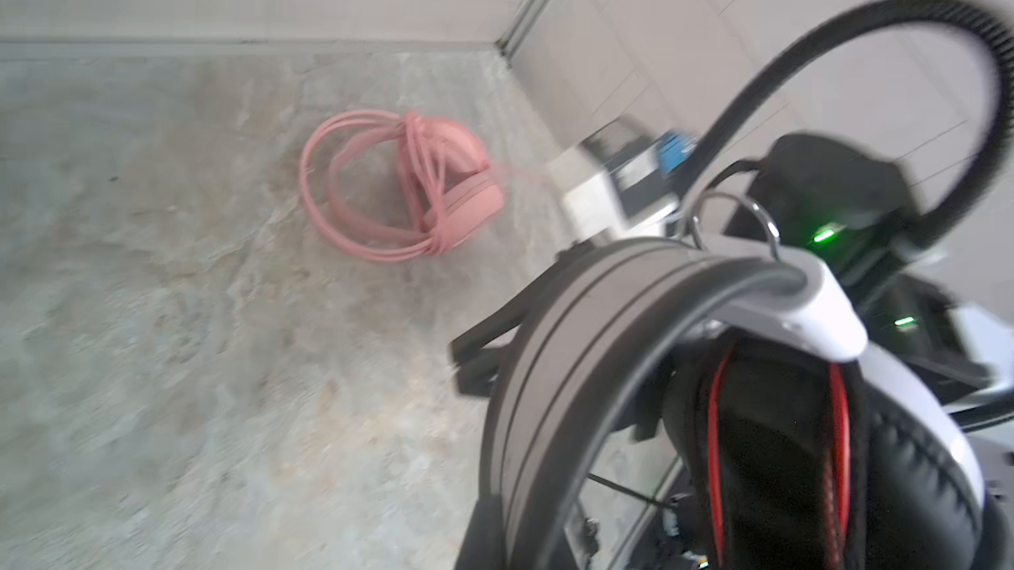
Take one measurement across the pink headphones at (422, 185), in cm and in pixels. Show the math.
Actual size ≈ 23.0 cm
Edge pixels: (299, 185), (499, 185)
Size in pixels = 499 − 299 = 200 px
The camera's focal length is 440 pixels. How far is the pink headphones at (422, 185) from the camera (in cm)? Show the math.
Distance = focal length × actual size ÷ size in pixels = 440 × 23.0 ÷ 200 = 50.6 cm
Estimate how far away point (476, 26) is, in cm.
80.3
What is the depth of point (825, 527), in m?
0.127
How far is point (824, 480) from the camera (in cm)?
12.7
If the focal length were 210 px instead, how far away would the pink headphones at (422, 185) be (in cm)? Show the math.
Distance = focal length × actual size ÷ size in pixels = 210 × 23.0 ÷ 200 = 24.1 cm
